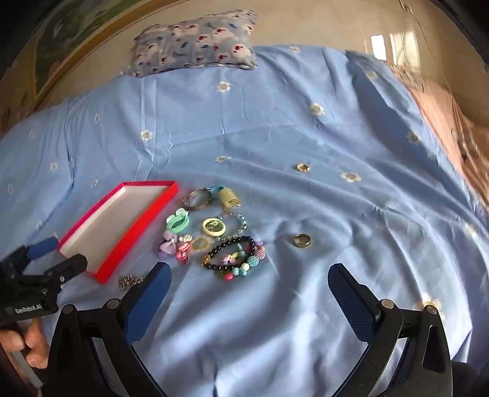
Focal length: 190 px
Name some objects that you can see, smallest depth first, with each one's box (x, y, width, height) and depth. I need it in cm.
1. silver chain: [119, 275, 25, 15], 21.2 cm
2. colorful bead bracelet: [201, 236, 58, 45], 21.3 cm
3. black bead bracelet: [201, 236, 55, 35], 22.6 cm
4. pink hair tie: [175, 242, 16, 23], 23.6 cm
5. gold ring: [293, 234, 19, 14], 23.8 cm
6. purple hair tie: [157, 230, 20, 27], 25.1 cm
7. red box: [58, 181, 120, 102], 31.7 cm
8. metal bangle: [183, 188, 29, 23], 36.2 cm
9. gold ring: [296, 163, 14, 9], 40.8 cm

